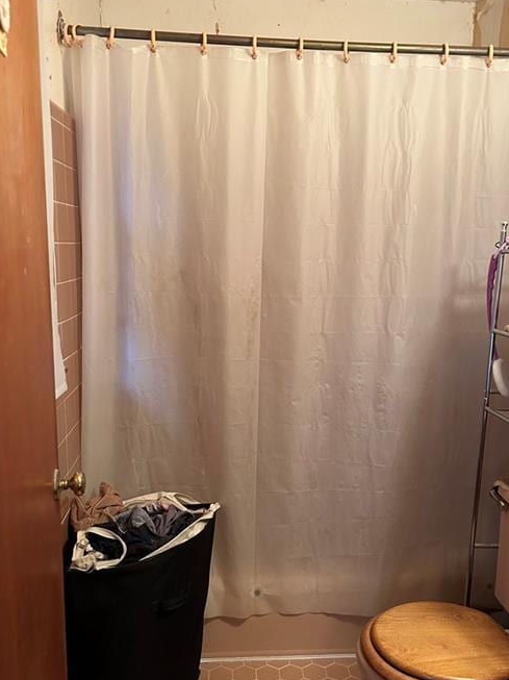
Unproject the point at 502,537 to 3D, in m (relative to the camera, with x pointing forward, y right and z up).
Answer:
(1.62, 0.71, -0.57)

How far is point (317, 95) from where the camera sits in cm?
168

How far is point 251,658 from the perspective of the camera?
193 centimetres

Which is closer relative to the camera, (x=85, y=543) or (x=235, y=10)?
(x=85, y=543)

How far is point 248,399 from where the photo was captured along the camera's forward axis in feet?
5.92

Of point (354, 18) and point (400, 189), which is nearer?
point (400, 189)

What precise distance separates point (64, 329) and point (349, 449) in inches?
37.7

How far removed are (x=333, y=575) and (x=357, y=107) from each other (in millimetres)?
1506

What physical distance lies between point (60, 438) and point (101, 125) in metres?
0.89

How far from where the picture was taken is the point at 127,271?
1.72 metres

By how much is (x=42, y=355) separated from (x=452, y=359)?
1306mm

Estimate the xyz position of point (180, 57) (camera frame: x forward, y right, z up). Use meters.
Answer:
(1.64, -0.21, 0.81)

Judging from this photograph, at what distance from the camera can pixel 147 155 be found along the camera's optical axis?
1.67m

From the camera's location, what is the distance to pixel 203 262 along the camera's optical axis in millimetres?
1739

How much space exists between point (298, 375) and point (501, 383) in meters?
0.59

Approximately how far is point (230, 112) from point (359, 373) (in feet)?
2.89

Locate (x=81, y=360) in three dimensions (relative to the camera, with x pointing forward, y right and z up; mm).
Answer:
(1747, -528, -64)

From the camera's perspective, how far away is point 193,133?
1679 mm

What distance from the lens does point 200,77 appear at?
5.42 feet

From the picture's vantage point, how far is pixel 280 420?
1824mm

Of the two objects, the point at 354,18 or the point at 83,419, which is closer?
the point at 83,419
